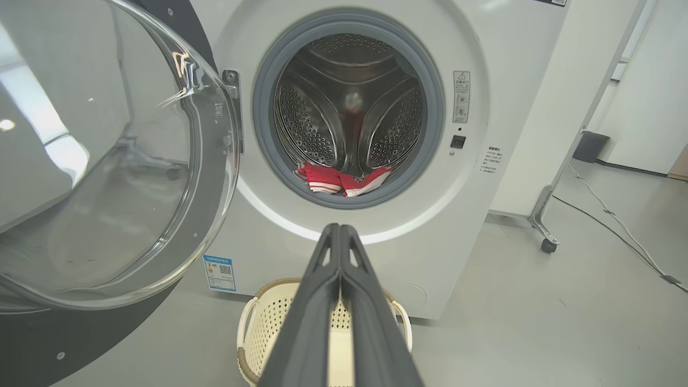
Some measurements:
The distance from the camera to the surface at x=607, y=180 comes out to 223.9 cm.
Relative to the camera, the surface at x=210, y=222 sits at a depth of 31.5 cm.
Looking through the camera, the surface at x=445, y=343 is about 63.0 cm away.
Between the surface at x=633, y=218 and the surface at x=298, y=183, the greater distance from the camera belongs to the surface at x=633, y=218.
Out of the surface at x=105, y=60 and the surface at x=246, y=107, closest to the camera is the surface at x=105, y=60.
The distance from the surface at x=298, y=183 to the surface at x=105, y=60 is 32.4 cm.
